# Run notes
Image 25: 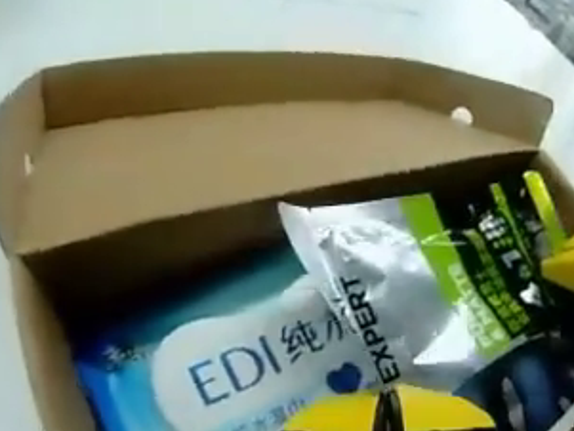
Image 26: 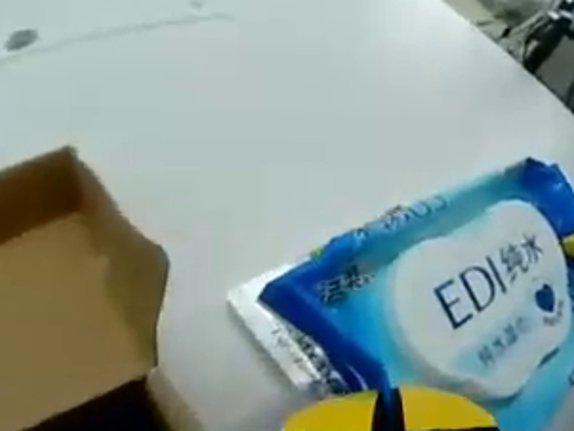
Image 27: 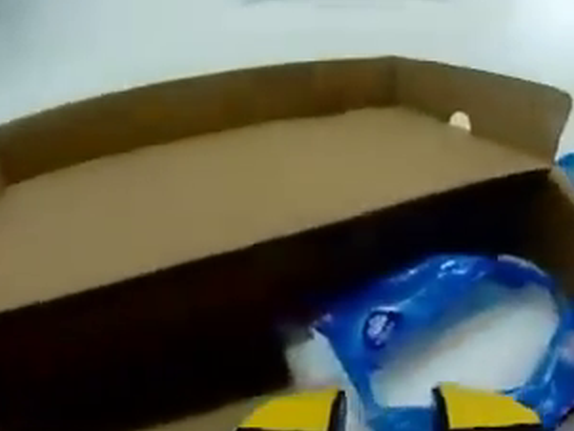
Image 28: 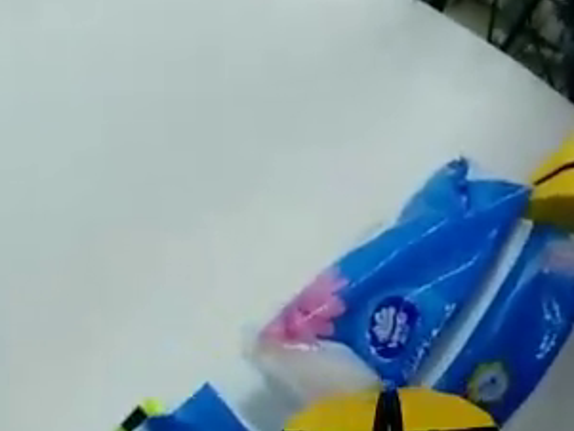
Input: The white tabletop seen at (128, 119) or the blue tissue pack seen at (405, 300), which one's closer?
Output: the blue tissue pack
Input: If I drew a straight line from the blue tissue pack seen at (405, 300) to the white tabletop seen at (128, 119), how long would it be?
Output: 8.7 inches
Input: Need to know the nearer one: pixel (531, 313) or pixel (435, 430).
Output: pixel (435, 430)
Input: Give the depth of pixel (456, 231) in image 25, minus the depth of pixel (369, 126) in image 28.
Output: -4.3 inches
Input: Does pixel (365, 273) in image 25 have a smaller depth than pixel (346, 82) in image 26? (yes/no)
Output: yes
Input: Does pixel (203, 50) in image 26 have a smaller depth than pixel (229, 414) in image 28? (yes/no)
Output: no
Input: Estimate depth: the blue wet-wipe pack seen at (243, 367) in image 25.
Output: 6.2 inches
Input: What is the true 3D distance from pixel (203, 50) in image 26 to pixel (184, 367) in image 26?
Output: 11.7 inches
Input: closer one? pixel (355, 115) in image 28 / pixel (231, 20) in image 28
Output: pixel (355, 115) in image 28
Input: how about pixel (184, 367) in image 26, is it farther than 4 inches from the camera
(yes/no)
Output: yes
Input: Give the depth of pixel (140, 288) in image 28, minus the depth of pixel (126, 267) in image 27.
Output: 2.8 inches
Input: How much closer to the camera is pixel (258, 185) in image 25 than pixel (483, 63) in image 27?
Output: 8.3 inches
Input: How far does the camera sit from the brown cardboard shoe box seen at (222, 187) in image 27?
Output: 6.9 inches
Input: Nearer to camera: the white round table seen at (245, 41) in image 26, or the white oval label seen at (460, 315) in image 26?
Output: the white oval label
